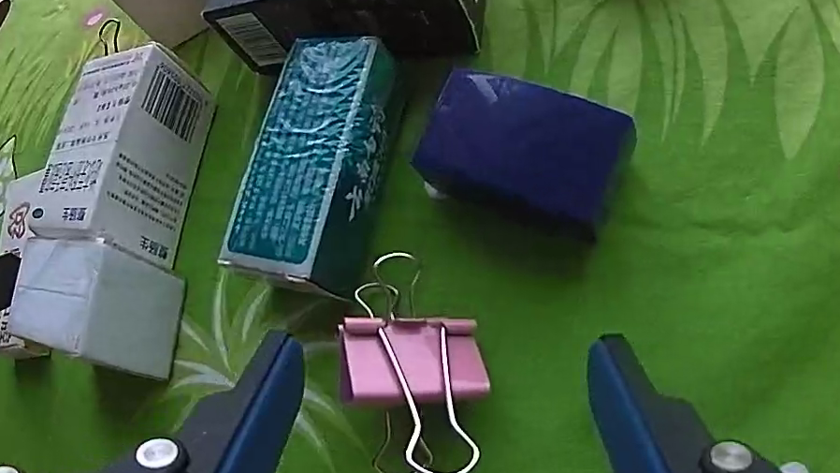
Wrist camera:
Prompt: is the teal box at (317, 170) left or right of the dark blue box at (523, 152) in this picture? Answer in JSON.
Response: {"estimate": "left"}

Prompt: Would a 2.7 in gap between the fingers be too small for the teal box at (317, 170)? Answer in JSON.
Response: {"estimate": false}

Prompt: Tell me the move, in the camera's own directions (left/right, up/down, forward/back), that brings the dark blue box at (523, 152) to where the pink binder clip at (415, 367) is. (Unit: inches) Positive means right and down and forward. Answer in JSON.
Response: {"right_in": -1.0, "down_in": 1.9, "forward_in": -0.4}

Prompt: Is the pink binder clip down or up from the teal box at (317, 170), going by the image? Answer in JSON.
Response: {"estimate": "down"}

